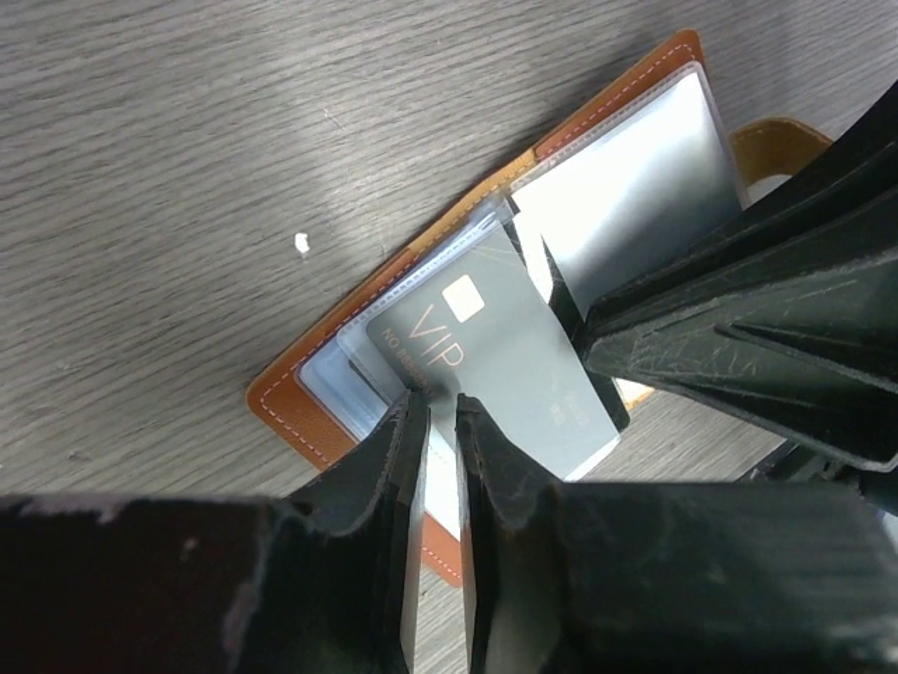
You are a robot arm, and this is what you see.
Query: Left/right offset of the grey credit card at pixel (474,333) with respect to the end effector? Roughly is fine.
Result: 1 cm to the right
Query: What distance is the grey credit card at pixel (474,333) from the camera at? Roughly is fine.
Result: 15 cm
